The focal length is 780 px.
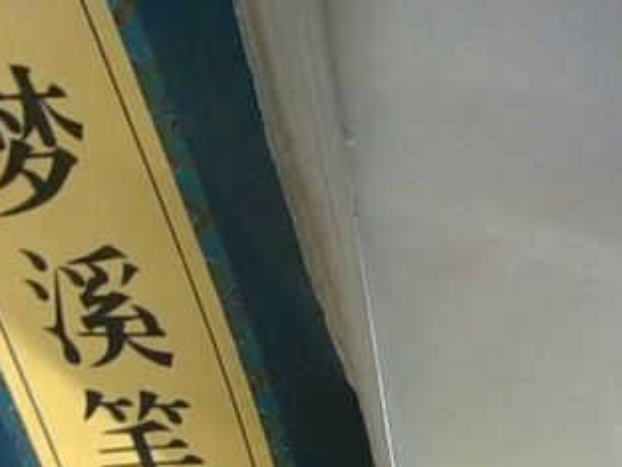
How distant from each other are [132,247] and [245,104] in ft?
0.065

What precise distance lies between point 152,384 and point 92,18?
0.038 meters

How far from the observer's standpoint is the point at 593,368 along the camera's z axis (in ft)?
0.253

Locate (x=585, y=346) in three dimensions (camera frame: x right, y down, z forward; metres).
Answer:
(0.028, 0.011, 0.077)

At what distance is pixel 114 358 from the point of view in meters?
0.085

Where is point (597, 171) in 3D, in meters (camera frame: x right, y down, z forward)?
(0.026, -0.006, 0.070)

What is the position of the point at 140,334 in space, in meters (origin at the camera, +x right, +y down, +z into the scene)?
(-0.018, 0.011, 0.083)

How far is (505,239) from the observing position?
0.246 ft

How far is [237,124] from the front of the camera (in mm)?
71

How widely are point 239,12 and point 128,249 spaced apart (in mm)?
27

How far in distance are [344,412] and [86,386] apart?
2.9cm

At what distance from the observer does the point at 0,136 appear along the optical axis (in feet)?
0.252

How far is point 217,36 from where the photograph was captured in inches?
2.69

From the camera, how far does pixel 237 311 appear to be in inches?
3.12

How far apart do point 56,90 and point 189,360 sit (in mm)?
30

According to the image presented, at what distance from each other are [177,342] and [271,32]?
34 millimetres

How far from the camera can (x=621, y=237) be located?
0.234 ft

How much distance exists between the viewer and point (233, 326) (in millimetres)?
80
